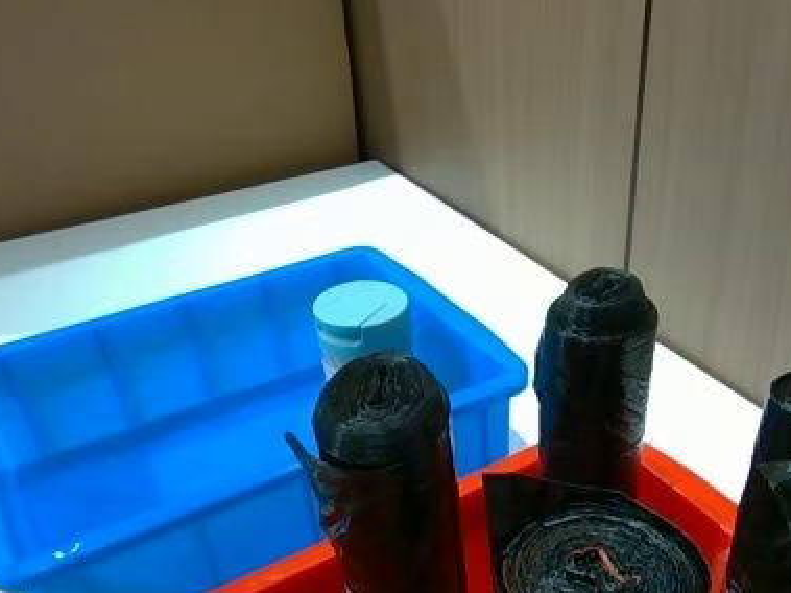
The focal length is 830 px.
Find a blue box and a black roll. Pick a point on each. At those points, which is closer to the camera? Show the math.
Blue box: pixel (124, 470), depth ≈ 44.3 cm
Black roll: pixel (595, 345), depth ≈ 27.3 cm
Comparison: 27.3 < 44.3
Closer to the camera: black roll
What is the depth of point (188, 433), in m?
0.472
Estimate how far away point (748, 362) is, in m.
0.496
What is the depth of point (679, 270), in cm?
52.0
